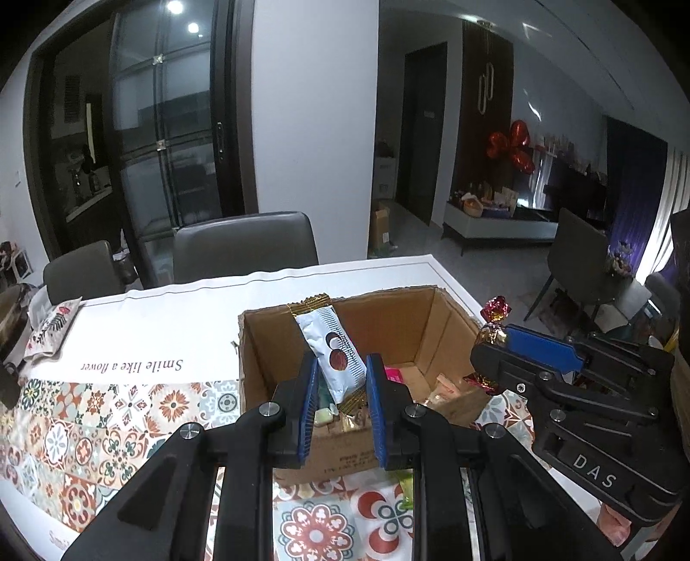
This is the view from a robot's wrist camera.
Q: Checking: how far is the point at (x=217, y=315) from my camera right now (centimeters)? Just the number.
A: 48
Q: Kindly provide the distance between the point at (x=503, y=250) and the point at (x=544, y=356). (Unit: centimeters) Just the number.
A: 283
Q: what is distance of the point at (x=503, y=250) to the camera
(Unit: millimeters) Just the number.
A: 2409
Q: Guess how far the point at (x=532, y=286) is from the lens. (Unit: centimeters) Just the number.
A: 189
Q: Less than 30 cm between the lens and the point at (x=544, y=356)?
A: yes
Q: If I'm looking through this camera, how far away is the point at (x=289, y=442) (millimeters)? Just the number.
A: 70
